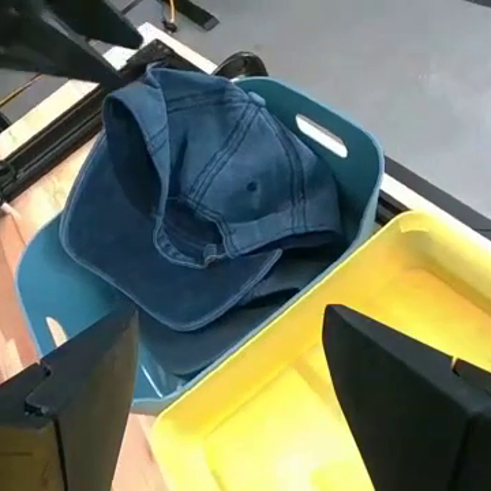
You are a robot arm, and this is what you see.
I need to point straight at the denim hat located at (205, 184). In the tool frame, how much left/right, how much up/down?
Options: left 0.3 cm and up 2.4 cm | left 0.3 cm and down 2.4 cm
left 0.3 cm and down 2.4 cm
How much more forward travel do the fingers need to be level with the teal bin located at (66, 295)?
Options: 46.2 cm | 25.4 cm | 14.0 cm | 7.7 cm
25.4 cm
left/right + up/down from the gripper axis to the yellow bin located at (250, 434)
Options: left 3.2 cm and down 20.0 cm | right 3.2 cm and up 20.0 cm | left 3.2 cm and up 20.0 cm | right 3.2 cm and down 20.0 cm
right 3.2 cm and down 20.0 cm
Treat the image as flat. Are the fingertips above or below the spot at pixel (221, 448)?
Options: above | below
above
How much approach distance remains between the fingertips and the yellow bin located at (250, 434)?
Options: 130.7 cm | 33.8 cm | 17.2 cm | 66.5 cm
17.2 cm
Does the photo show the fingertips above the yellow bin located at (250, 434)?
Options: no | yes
yes
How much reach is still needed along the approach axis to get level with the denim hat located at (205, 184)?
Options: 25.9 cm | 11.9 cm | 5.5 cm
25.9 cm
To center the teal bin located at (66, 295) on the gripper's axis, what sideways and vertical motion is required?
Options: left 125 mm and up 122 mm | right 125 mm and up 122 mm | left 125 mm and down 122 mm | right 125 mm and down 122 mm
left 125 mm and down 122 mm
